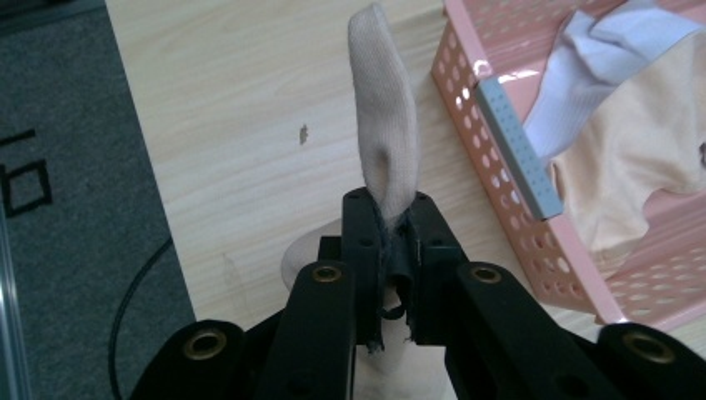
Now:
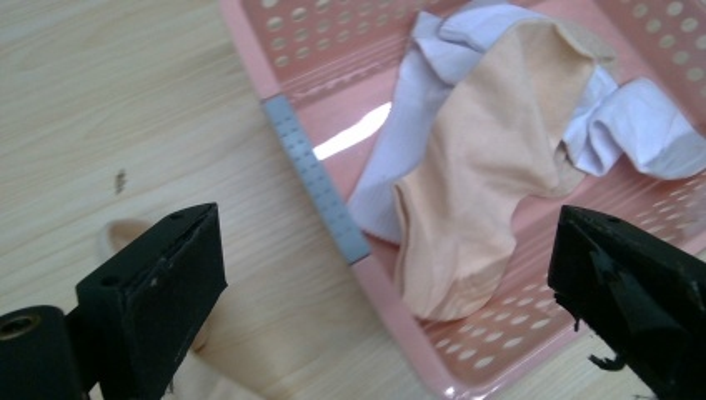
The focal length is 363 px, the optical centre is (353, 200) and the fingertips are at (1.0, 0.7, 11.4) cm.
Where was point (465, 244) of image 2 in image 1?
[605, 221]
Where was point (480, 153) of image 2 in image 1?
[631, 145]
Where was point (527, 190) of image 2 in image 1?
[663, 183]
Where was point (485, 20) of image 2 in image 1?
[639, 23]
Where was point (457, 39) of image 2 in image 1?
[610, 39]
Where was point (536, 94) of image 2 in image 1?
[695, 96]
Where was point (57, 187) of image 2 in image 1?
[253, 133]
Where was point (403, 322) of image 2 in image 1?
[587, 267]
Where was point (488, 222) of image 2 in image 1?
[628, 206]
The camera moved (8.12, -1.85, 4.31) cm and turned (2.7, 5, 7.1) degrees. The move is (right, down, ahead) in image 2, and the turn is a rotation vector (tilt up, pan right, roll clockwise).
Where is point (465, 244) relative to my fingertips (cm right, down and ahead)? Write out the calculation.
Match in image 1: (605, 221)
Lens distortion: small
With the camera's turn undone = (605, 221) rotated by (-2.7, -5, -7.1) degrees = (563, 209)
Parallax in x = 563 - 465 = 98 px
Pixels from centre = 563 - 353 = 210 px
Depth = (focal length * move right - pixels from centre * move ahead) / parallax = (363 * 8.12 - 210 * 4.31) / 98 = (2947.56 - 905.1) / 98 = 2042.46 / 98 = 20.8 cm
Right of the camera = (x - centre x) * depth / focal length = (465 - 353) * 20.8 / 363 = 6.4 cm
Down from the camera = (y - centre y) * depth / focal length = (244 - 200) * 20.8 / 363 = 2.5 cm
Offset = (right, down, depth) - fingertips = (6.4, 2.5, 20.8) - (1.0, 0.7, 11.4) = (5.4, 1.8, 9.4) cm
Between the fingers? no
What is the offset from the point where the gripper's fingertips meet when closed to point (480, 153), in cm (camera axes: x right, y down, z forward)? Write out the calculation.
Match in image 1: (631, 145)
Lens distortion: small
With the camera's turn undone = (631, 145) rotated by (-2.7, -5, -7.1) degrees = (575, 135)
Parallax in x = 575 - 480 = 95 px
Pixels from centre = 575 - 353 = 222 px
Depth = (focal length * move right - pixels from centre * move ahead) / parallax = (363 * 8.12 - 222 * 4.31) / 95 = (2947.56 - 956.82) / 95 = 1990.74 / 95 = 21.0 cm
Right of the camera = (x - centre x) * depth / focal length = (480 - 353) * 21.0 / 363 = 7.3 cm
Down from the camera = (y - centre y) * depth / focal length = (153 - 200) * 21.0 / 363 = -2.7 cm
Offset = (right, down, depth) - fingertips = (7.3, -2.7, 21.0) - (1.0, 0.7, 11.4) = (6.3, -3.4, 9.6) cm
Between the fingers? no
